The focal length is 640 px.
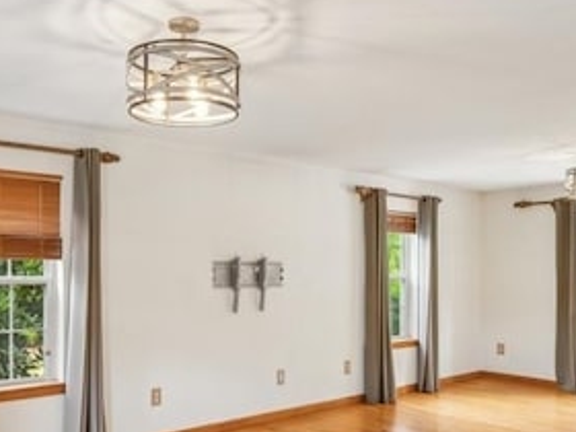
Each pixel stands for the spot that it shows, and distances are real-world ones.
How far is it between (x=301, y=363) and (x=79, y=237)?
8.72 ft

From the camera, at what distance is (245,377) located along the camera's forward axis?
18.1ft

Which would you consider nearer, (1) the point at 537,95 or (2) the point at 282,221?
(1) the point at 537,95

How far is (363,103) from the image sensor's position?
13.1 feet

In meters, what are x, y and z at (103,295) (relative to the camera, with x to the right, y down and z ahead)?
(-1.34, 0.58, 4.52)

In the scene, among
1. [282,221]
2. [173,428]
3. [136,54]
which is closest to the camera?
[136,54]

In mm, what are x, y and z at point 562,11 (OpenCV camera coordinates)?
(1036, -771, 2672)

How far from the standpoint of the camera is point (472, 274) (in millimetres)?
8286

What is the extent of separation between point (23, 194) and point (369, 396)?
4047 mm

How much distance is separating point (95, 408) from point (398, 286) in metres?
4.11

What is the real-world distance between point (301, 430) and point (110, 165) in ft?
8.94

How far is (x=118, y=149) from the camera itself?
4.70 m

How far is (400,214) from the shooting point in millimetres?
7272

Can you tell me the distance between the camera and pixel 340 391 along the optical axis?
6403 mm

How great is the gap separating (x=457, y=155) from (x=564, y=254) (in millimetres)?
2538

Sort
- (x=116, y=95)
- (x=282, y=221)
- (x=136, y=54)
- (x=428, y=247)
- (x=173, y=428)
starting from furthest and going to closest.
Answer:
(x=428, y=247)
(x=282, y=221)
(x=173, y=428)
(x=116, y=95)
(x=136, y=54)

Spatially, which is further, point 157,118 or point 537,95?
point 537,95

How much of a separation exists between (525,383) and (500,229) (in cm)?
189

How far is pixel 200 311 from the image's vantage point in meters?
5.16

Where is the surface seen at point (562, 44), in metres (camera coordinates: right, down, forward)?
(1.19, -0.74, 3.04)

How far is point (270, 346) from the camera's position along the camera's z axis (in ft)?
18.9

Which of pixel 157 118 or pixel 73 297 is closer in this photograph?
pixel 157 118

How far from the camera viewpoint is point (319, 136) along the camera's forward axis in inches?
194
